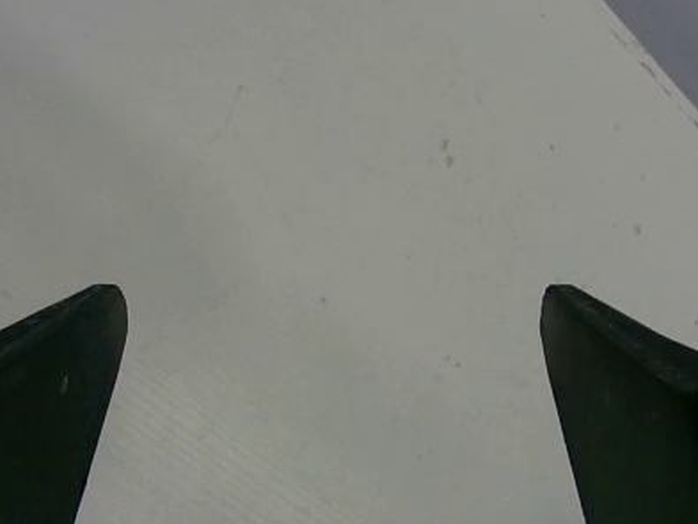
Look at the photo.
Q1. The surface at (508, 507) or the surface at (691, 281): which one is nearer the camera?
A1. the surface at (508, 507)

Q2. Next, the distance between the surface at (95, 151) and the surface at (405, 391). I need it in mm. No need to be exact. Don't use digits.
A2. two hundred seven millimetres

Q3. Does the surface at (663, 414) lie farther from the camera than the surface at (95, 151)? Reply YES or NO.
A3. NO

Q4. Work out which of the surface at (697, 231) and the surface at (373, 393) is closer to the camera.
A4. the surface at (373, 393)

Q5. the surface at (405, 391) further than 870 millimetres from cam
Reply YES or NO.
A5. NO

